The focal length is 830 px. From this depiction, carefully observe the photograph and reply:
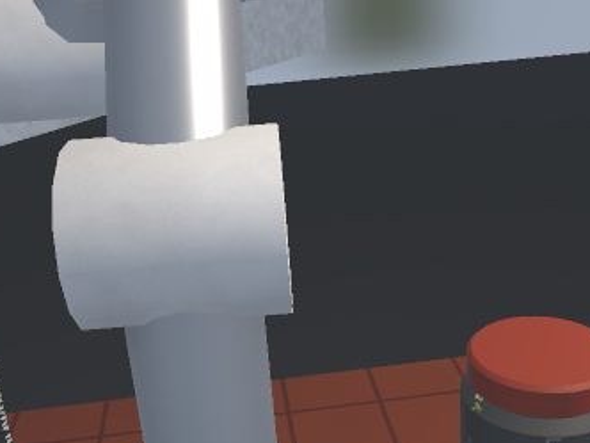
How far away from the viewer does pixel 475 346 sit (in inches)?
13.72

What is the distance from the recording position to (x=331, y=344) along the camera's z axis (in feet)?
6.277

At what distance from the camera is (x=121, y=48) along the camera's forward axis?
319mm

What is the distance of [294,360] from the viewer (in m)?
1.858

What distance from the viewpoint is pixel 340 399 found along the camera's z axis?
1.737 ft

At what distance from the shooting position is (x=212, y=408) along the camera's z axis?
1.055 feet

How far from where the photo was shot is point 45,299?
2257 mm

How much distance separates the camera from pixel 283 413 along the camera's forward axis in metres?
0.519
